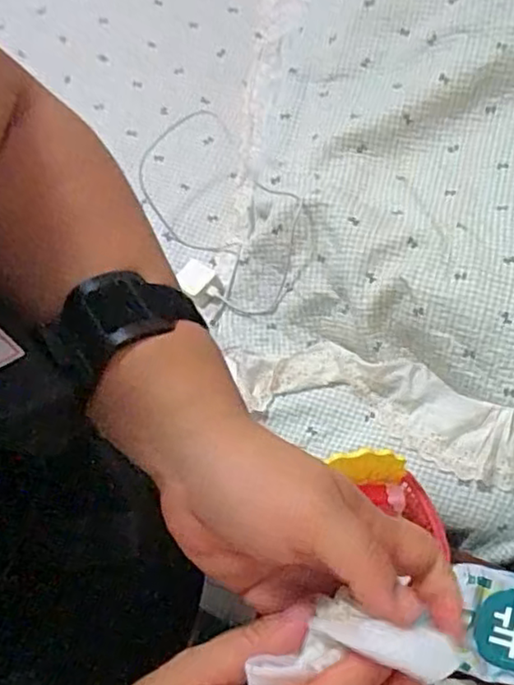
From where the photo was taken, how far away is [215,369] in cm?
29.0

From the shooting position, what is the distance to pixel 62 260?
13.30 inches

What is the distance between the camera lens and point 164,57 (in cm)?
121.3

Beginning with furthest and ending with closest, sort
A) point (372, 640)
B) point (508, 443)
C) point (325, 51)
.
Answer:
point (325, 51), point (508, 443), point (372, 640)

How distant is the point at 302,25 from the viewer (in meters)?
1.128

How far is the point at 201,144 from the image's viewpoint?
109.4cm

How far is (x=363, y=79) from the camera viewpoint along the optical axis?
1.015 metres

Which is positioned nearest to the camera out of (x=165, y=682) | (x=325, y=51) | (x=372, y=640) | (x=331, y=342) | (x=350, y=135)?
(x=372, y=640)

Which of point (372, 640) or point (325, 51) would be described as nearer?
point (372, 640)

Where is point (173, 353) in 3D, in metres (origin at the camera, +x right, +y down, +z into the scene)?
(-0.035, 0.007, 0.287)

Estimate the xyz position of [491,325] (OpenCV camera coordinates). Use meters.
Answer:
(0.278, -0.016, 0.755)

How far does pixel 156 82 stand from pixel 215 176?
9.32 inches

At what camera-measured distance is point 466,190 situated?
34.60 inches

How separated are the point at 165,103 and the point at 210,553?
0.999 metres

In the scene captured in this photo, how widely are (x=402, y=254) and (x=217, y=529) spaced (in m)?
0.619

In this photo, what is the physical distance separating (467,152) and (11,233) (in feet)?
2.408

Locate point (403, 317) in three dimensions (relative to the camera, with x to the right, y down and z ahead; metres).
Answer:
(0.181, -0.025, 0.793)

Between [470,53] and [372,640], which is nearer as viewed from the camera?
[372,640]

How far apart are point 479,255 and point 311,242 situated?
220 mm

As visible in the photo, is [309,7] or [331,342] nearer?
[331,342]

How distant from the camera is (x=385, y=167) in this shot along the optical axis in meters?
0.939

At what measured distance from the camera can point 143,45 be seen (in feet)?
4.020

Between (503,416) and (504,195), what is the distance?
294 millimetres
